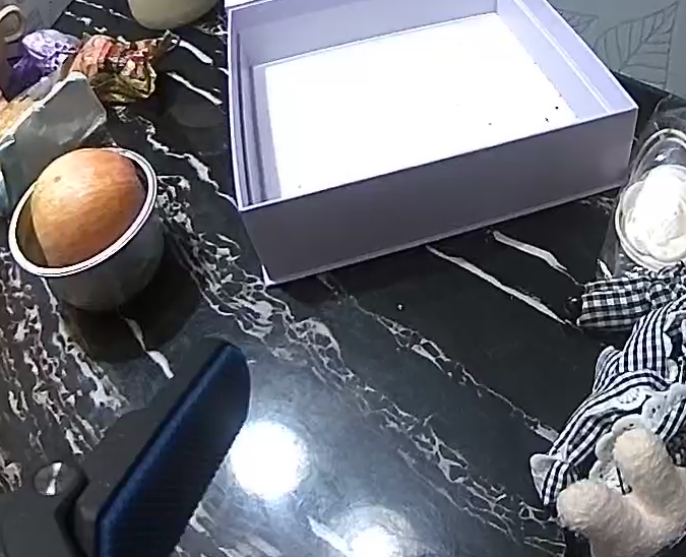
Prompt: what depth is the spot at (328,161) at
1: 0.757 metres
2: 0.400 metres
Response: 2

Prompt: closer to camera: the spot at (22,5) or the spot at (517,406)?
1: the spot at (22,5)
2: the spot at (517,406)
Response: 2

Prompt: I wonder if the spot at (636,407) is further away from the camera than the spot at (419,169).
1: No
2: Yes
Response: 1

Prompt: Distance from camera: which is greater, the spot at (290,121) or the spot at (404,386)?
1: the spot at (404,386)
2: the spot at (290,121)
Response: 2

